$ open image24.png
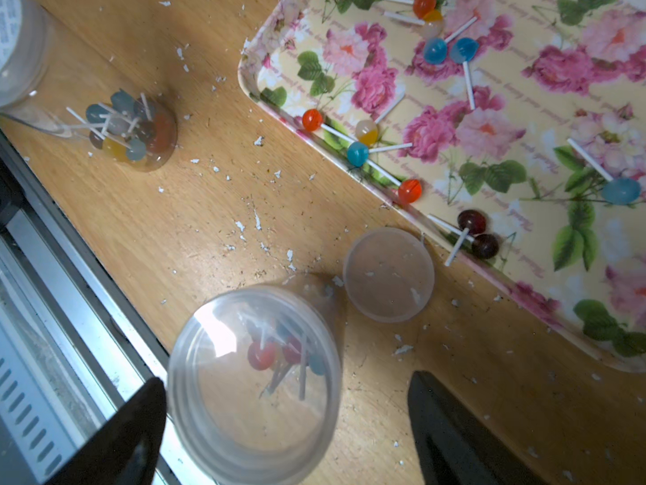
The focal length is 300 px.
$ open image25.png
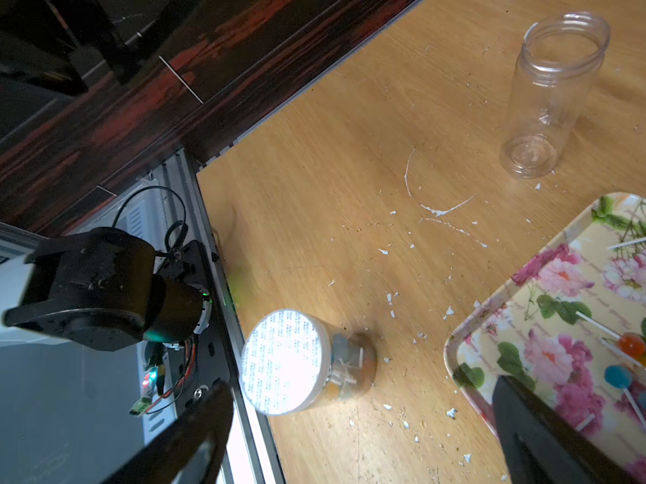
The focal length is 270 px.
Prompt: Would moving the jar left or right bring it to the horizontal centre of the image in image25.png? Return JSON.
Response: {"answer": "left"}

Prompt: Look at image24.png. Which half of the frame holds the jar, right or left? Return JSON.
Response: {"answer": "left"}

